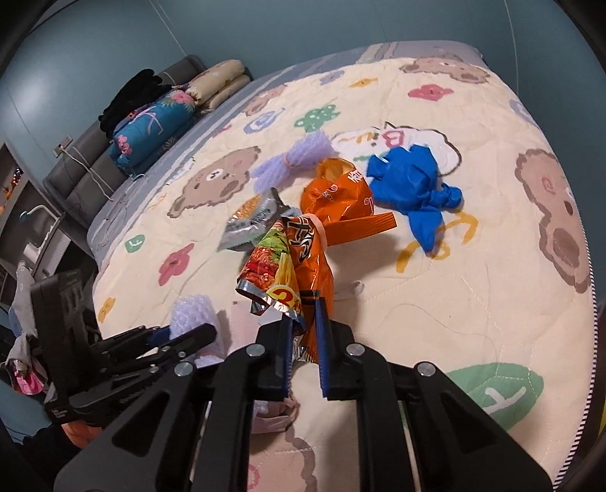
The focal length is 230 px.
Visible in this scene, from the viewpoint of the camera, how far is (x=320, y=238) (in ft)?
0.448

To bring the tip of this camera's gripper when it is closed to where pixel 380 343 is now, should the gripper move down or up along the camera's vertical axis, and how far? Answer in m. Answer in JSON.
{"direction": "down", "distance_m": 0.030}

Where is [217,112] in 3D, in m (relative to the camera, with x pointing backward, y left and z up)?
(-1.238, 0.556, 0.853)

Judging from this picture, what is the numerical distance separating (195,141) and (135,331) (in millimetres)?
1030

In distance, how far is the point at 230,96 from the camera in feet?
4.833

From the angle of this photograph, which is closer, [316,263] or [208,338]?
[316,263]

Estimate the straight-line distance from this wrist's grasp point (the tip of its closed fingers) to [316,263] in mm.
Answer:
27

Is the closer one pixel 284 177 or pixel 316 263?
pixel 316 263

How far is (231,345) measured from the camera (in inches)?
7.45

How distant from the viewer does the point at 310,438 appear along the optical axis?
0.116 m

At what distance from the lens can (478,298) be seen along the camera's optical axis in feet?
0.410

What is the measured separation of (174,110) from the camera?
1132mm

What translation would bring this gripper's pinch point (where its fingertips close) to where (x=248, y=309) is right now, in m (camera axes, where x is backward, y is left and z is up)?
(-0.080, 0.054, -0.024)

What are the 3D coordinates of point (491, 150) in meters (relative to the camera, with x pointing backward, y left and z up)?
(-0.185, -0.214, 0.109)

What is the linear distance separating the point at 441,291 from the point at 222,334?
19.3 centimetres

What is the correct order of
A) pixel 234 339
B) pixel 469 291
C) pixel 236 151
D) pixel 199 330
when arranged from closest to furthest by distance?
pixel 469 291 < pixel 199 330 < pixel 234 339 < pixel 236 151

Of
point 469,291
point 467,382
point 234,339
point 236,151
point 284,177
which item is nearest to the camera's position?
point 467,382

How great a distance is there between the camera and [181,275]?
0.945ft

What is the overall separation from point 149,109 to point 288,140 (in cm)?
133.6

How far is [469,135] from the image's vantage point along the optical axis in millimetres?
213

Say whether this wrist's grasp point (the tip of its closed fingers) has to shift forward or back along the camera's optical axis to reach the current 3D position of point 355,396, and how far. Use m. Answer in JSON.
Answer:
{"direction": "back", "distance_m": 0.066}

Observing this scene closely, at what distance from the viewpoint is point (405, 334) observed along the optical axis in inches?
5.46

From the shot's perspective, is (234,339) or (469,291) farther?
(234,339)

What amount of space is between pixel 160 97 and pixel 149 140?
36.2 cm

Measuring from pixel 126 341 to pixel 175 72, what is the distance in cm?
244.8

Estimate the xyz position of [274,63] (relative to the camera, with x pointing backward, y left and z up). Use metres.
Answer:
(-1.470, 0.248, 1.494)

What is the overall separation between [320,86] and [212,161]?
346mm
